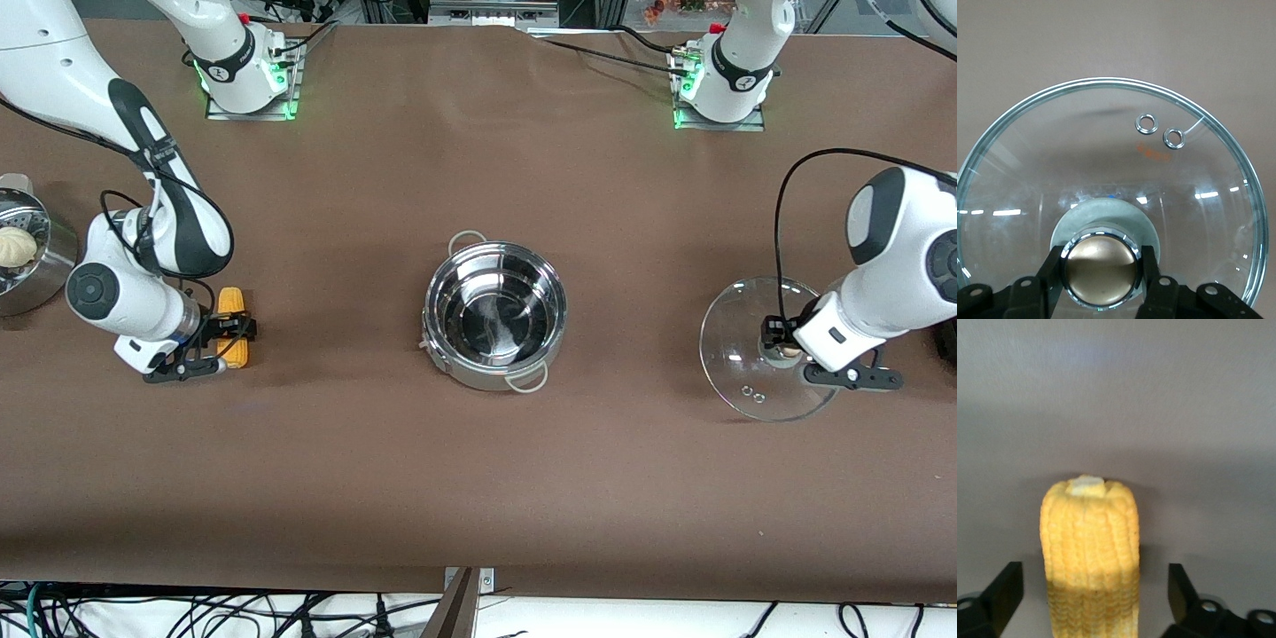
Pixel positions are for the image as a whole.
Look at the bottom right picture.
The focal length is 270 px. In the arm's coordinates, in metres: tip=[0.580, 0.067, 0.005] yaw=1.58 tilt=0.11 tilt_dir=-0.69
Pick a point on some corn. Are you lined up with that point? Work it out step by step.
Corn: pixel (1089, 549)
Where the gripper would land: (1098, 571)
Offset right in the picture ≈ 0.001 m
Offset up in the picture ≈ 0.033 m
Picture right, in the arm's axes = (cos(yaw), sin(yaw)) = (cos(1.58), sin(1.58)) = (-0.009, 1.000)
Picture up, in the arm's axes = (-sin(yaw), cos(yaw)) = (-1.000, -0.009)
Move = offset right * picture right + offset up * picture up = 0.001 * (-0.009, 1.000) + 0.033 * (-1.000, -0.009) = (-0.033, 0.001) m
New position = tip + move = (0.580, 0.067) + (-0.033, 0.001) = (0.547, 0.068) m
Distance to move = sqrt((-0.033)^2 + 0.001^2) = 0.033 m
Lined up (within 0.02 m)? 0.033 >= 0.02, so no
